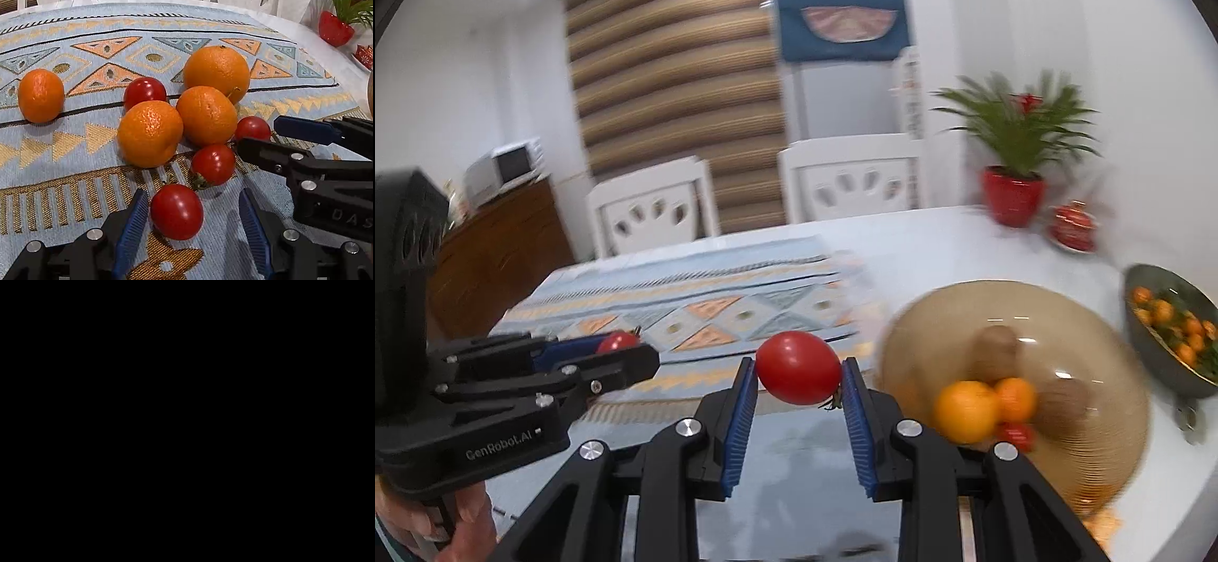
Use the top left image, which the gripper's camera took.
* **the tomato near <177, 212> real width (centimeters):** 3
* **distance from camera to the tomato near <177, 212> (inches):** 4
